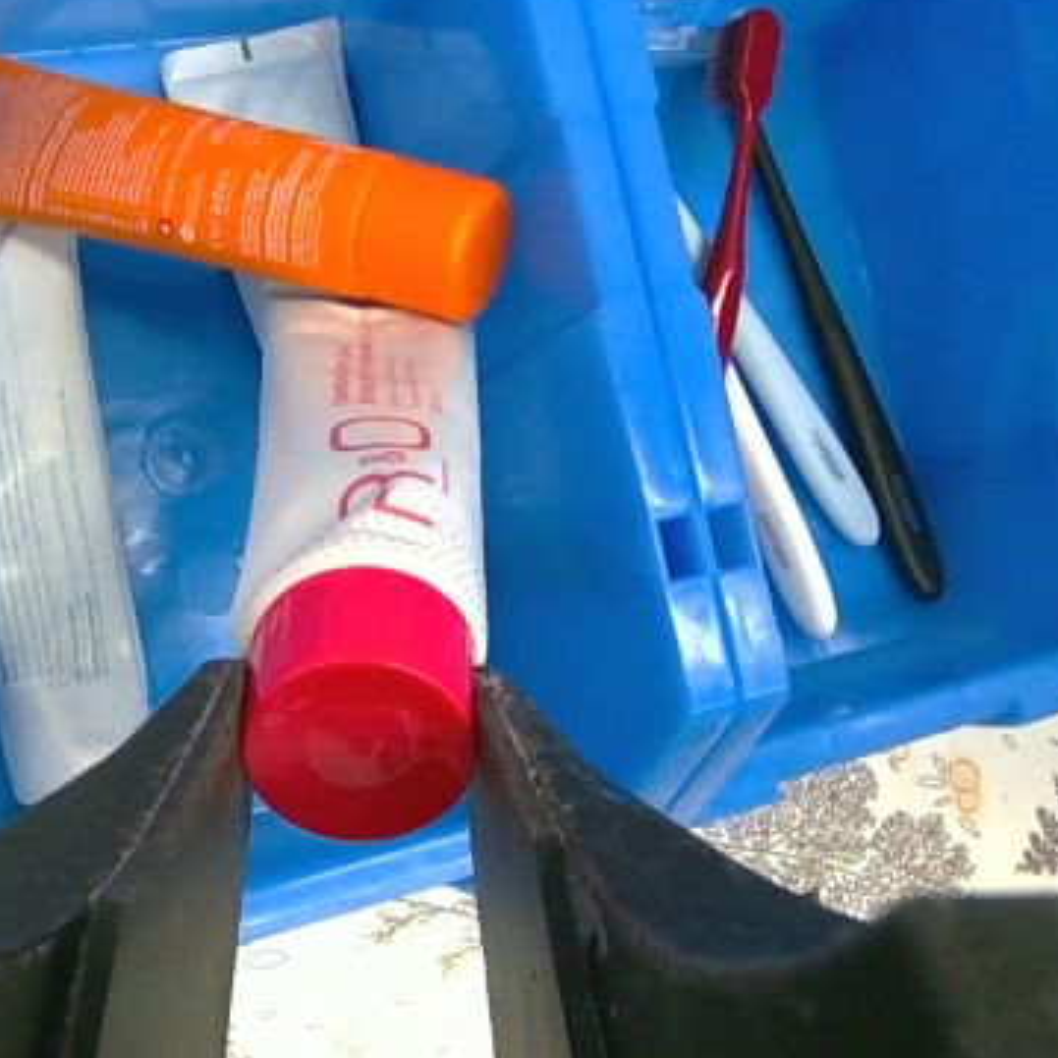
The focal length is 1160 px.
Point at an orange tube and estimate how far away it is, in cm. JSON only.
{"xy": [51, 148], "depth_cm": 26.2}
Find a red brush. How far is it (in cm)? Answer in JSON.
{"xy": [744, 51], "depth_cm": 31.2}
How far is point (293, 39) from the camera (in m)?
0.303
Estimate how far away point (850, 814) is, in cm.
34.3
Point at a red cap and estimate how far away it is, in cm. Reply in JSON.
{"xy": [358, 705], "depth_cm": 12.5}
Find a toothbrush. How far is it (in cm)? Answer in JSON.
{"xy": [803, 428], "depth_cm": 33.1}
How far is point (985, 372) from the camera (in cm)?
31.7
